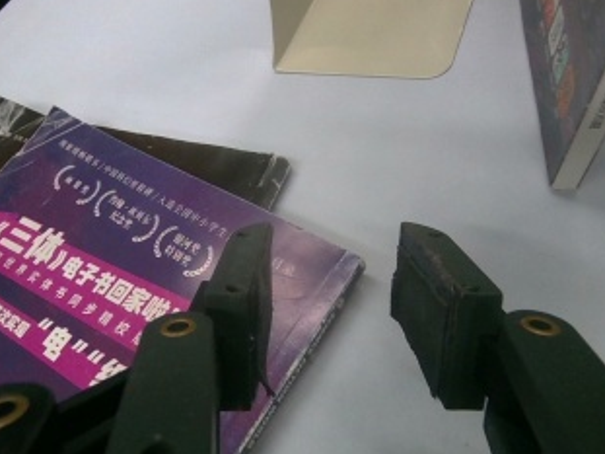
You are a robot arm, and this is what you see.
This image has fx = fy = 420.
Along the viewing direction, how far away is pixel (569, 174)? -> Around 0.134 m.
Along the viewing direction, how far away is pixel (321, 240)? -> Around 0.137 m.
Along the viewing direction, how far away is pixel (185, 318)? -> Around 0.070 m.
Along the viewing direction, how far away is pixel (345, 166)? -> Around 0.171 m.
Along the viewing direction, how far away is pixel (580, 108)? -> Around 0.118 m.
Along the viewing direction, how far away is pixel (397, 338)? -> Around 0.131 m.
